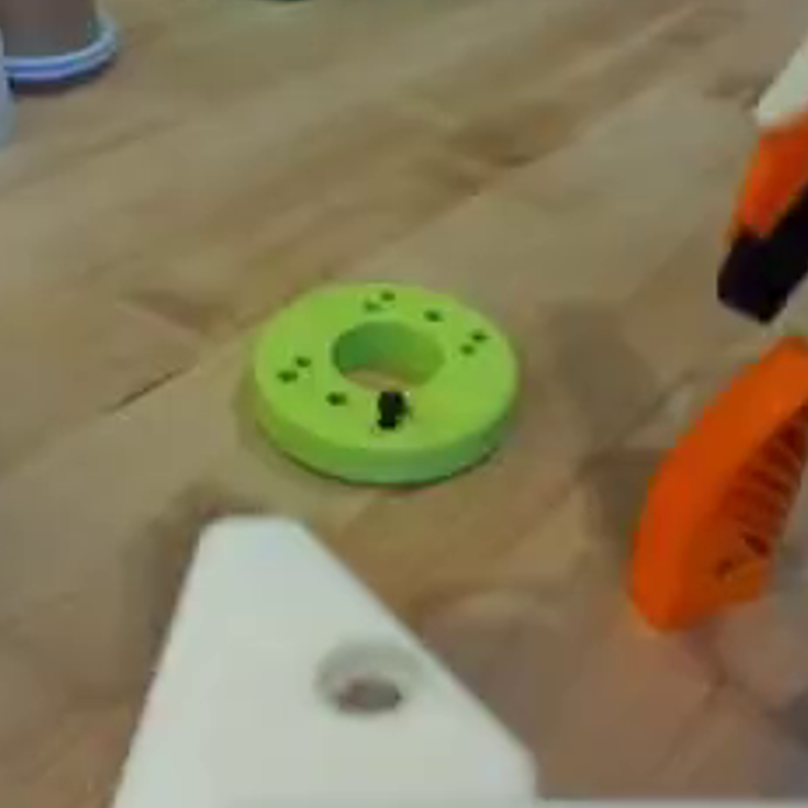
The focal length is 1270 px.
the lime-green disc at <369, 334> width (real) ... 3.4 inches.
the lime-green disc at <369, 334> depth ... 17.3 inches.
